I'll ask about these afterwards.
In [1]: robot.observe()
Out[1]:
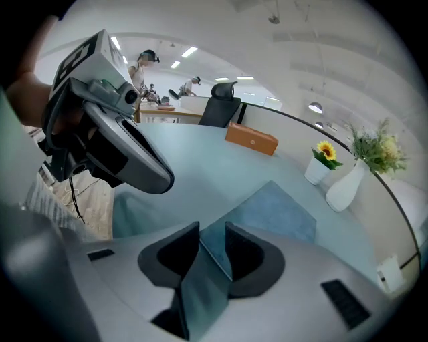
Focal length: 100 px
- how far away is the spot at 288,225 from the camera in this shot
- 13.0 centimeters.
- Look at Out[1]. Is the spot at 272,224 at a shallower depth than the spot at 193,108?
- Yes.
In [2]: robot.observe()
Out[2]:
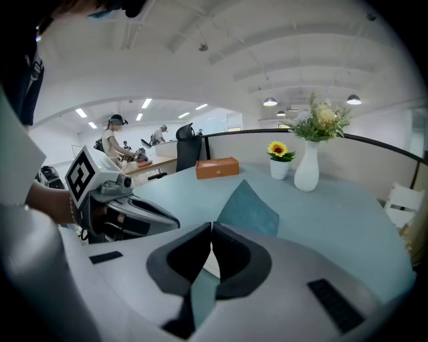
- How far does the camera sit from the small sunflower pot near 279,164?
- 42.7 centimeters.
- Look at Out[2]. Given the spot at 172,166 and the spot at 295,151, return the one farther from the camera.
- The spot at 172,166.
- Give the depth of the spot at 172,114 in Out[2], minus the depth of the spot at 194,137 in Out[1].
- 409.2 centimeters.
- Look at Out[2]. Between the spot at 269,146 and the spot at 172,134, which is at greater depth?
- The spot at 172,134.
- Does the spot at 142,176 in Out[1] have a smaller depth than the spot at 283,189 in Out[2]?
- Yes.
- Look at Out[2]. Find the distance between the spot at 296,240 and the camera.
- 16.8 centimeters.
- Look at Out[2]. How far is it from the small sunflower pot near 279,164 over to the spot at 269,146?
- 9.6 centimeters.
